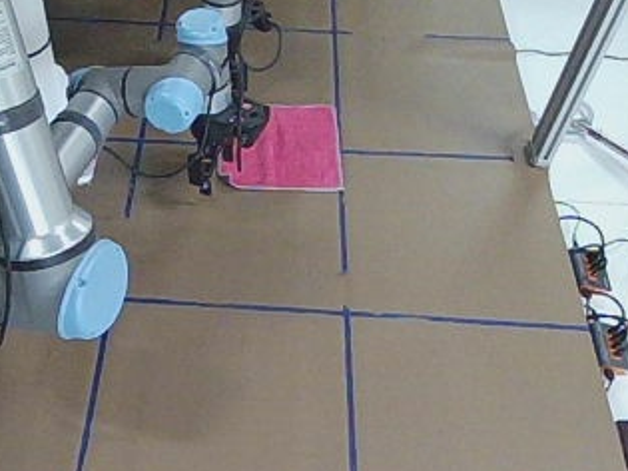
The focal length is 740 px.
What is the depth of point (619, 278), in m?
1.413
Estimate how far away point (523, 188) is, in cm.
140.5
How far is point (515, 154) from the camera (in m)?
1.456
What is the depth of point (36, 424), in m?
1.119
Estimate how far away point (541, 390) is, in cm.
115.3
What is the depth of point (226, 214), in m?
1.361
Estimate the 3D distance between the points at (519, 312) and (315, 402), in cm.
39.4
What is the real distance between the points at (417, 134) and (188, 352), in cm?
70.5
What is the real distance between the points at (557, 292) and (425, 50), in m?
0.693
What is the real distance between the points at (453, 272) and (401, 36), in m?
0.699
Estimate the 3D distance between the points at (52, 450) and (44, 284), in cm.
37.4
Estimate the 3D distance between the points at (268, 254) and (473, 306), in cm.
36.2
